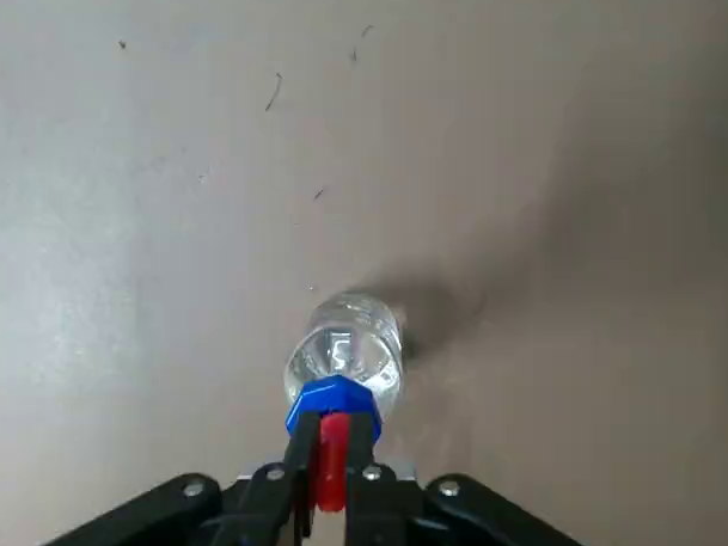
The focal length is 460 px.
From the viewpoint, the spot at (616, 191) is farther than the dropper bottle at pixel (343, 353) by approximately 5 cm.
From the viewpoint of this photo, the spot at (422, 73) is 25 cm away.
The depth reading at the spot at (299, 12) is 24 cm.
